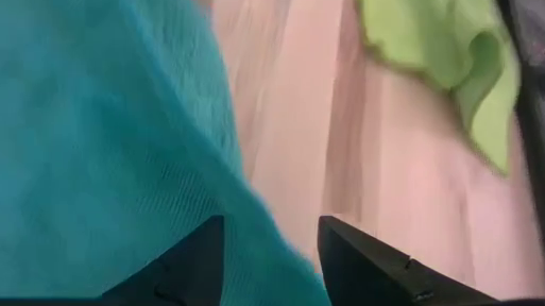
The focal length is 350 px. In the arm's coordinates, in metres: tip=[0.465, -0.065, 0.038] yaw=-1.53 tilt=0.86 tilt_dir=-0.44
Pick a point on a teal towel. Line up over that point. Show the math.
Teal towel: pixel (69, 162)
Spot straight below the gripper: (208, 248)
Gap right in the image ≈ -0.060 m
Gap up in the image ≈ 0.028 m
Image right, in the arm's axes = (cos(yaw), sin(yaw)) = (cos(-1.53), sin(-1.53)) = (0.041, -0.999)
Image up, in the arm's axes = (-sin(yaw), cos(yaw)) = (0.999, 0.041)
Move = gap right · image right + gap up · image up = -0.060 · (0.041, -0.999) + 0.028 · (0.999, 0.041) = (0.026, 0.061) m
Goal = tip + move = (0.465, -0.065) + (0.026, 0.061) = (0.491, -0.004) m
Length of the move = √(0.026² + 0.061²) = 0.066 m
Already lined up (within 0.02 m)? 0.066 ≥ 0.02, so no
